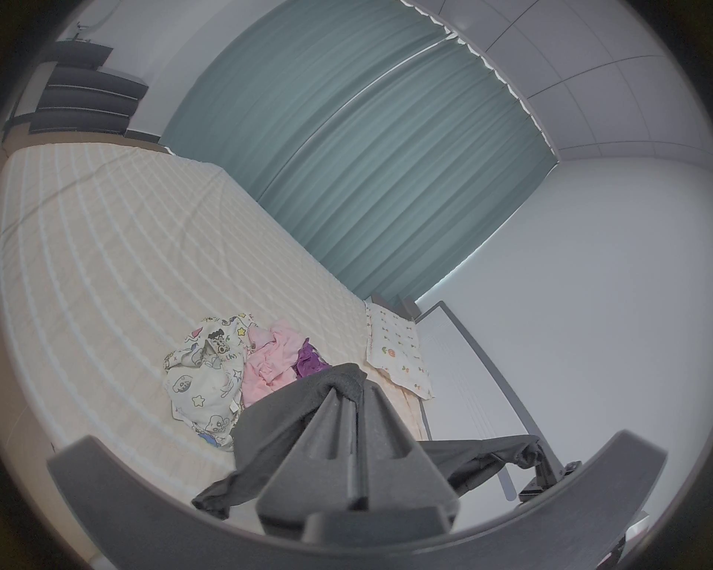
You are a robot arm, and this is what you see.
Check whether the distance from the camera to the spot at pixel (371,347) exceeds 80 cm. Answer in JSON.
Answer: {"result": true}
